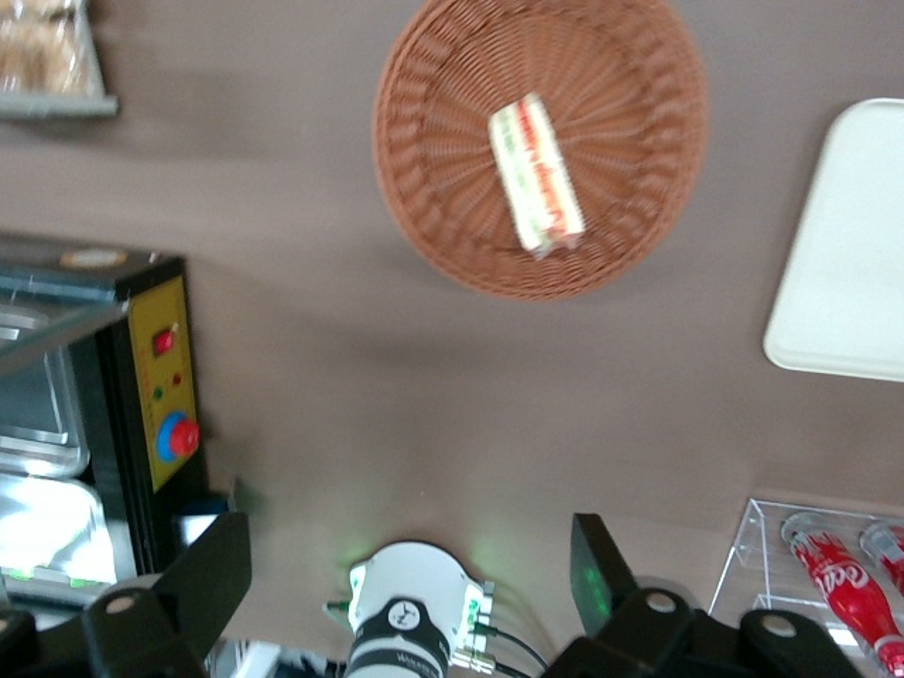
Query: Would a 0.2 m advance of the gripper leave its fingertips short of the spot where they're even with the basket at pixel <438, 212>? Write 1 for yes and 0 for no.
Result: 1
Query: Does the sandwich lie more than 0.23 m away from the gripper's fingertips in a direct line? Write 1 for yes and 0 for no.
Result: 1
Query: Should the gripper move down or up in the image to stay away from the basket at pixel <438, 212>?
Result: down
